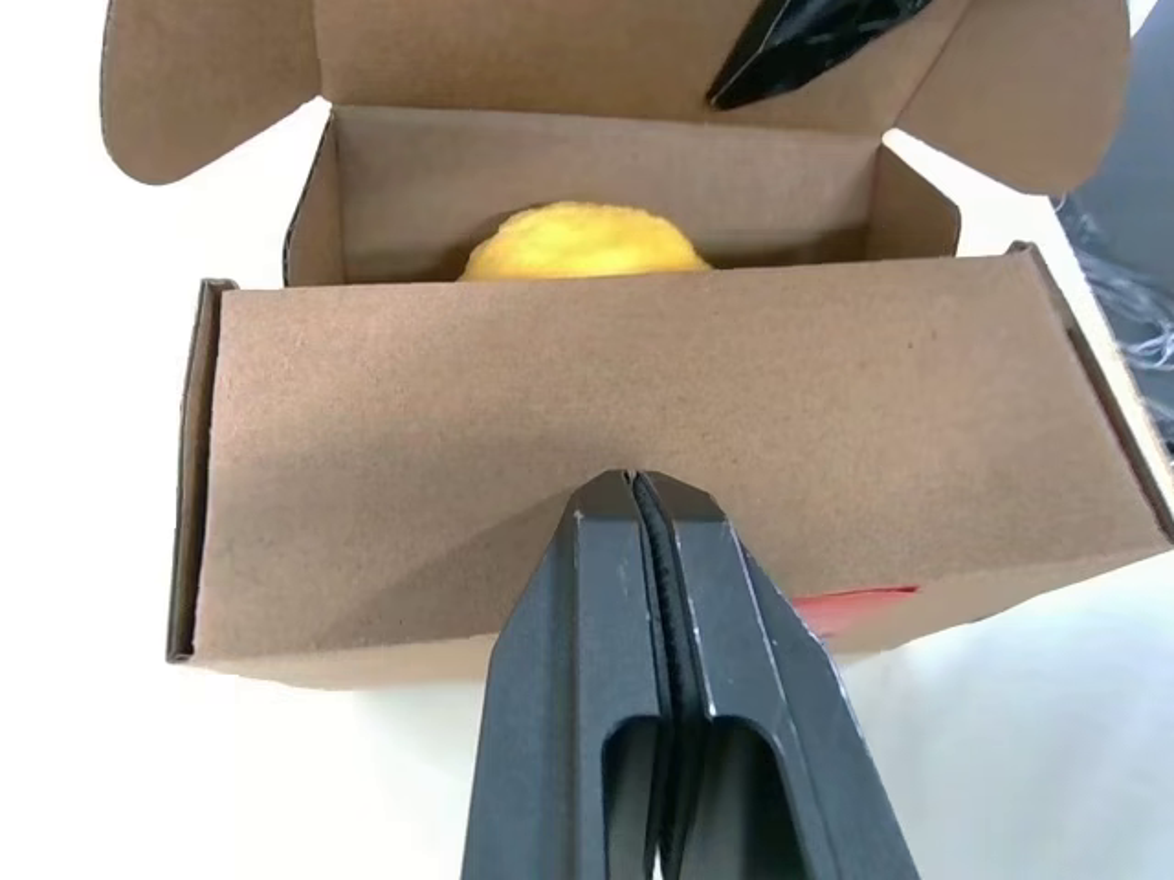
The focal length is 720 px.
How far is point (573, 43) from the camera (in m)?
0.154
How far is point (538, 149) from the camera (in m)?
0.173
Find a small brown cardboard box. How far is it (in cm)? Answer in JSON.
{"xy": [894, 407], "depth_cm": 11.5}
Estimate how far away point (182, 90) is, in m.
0.128
